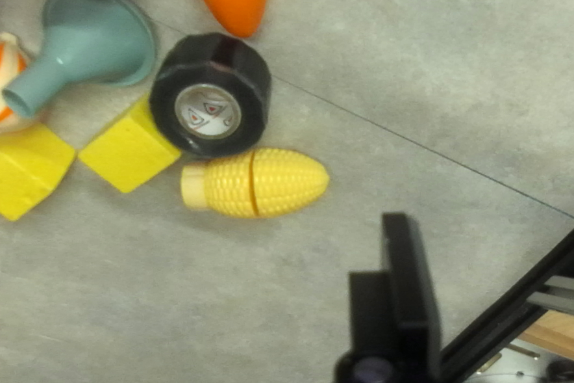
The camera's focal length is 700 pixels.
In reality, the toy corn at (256, 183) is 36 mm wide.
The maximum extent of the toy corn at (256, 183) is roughly 79 mm.
The estimated depth of the yellow block at (132, 145) from the camera is 349 mm.
